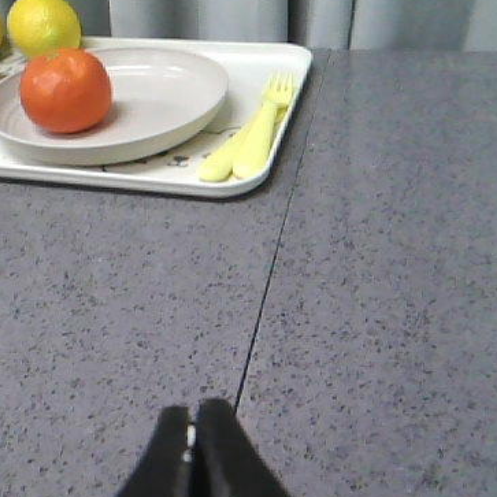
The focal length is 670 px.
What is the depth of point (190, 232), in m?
0.431
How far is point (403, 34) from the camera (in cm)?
66.5
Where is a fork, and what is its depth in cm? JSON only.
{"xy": [252, 156], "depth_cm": 47.9}
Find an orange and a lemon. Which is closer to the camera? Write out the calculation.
Orange: pixel (66, 95), depth ≈ 50.7 cm
Lemon: pixel (41, 19), depth ≈ 62.9 cm
Depths: 50.7 < 62.9
Answer: orange
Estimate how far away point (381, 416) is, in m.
0.301
